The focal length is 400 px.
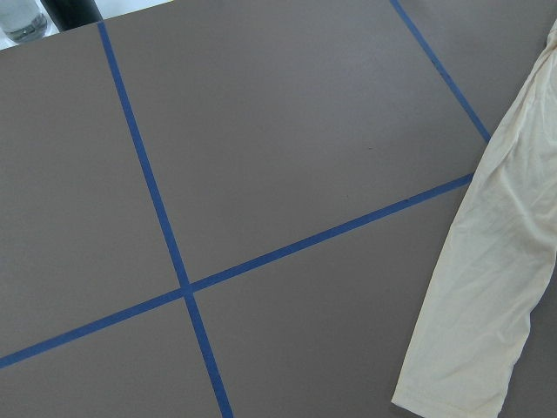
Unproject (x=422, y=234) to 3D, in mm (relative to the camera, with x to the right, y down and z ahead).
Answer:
(160, 26, 453)

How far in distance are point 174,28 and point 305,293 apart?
0.400 meters

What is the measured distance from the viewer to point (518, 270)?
43.4cm

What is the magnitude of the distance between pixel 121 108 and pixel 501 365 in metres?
0.516

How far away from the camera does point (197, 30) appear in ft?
1.822

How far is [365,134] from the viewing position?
49.9cm

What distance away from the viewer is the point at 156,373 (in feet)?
1.303

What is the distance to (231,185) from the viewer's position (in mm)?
472

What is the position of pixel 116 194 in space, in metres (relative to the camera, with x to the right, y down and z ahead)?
(-0.187, -0.019, 0.466)

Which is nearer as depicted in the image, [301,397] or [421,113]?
[301,397]

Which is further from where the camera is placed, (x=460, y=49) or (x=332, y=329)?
(x=460, y=49)

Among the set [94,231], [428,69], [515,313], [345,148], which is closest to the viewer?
[515,313]

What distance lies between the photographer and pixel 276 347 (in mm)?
408

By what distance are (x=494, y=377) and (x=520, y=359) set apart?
35mm

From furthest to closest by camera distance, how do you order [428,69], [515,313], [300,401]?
[428,69], [515,313], [300,401]

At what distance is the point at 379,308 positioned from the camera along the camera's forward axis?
1.386 ft

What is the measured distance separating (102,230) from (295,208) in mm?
217

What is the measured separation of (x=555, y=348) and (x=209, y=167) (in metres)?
0.417

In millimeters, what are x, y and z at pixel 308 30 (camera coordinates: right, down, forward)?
(41, -249, 558)

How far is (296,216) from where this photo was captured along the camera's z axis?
45.9 cm

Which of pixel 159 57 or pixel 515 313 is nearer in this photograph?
pixel 515 313

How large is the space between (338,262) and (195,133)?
0.232 metres

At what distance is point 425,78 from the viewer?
20.89 inches
